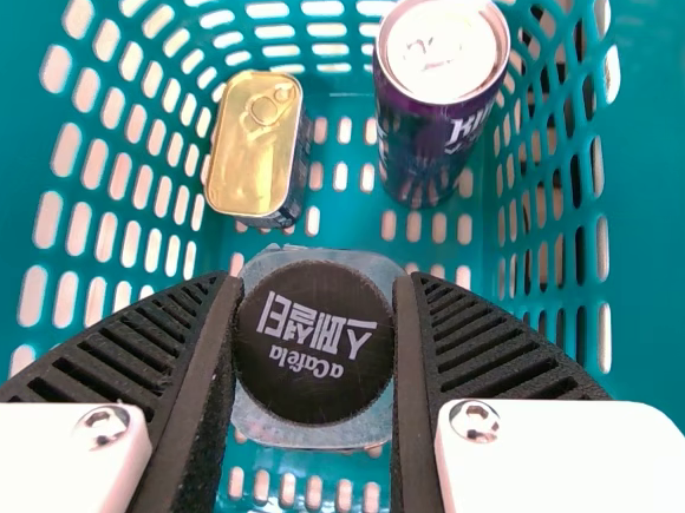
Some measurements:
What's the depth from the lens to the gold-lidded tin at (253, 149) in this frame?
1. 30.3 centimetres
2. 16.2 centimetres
1
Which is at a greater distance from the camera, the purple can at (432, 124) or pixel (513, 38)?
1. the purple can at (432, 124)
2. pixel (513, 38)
2
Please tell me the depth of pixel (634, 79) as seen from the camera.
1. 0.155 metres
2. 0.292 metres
1
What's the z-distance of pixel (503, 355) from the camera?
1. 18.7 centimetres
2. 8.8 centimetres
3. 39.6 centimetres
2
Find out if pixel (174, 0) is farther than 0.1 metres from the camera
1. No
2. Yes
2
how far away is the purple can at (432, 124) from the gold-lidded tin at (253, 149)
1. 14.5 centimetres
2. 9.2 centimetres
1
